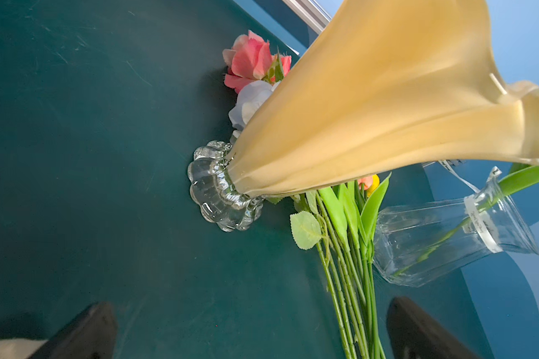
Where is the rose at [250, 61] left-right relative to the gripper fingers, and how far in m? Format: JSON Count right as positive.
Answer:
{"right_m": -0.002}
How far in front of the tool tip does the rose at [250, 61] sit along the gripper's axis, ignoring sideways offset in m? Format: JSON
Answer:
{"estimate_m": 0.264}
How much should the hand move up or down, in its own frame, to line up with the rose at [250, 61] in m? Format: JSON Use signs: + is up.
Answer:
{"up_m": 0.016}
